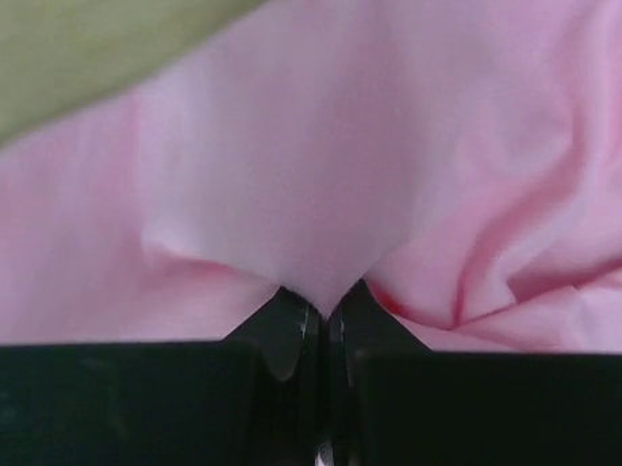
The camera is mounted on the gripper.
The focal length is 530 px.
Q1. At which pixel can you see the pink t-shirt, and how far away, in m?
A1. 444,124, 0.163 m

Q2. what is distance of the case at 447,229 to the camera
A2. No case visible

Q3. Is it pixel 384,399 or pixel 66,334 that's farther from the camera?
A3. Pixel 66,334

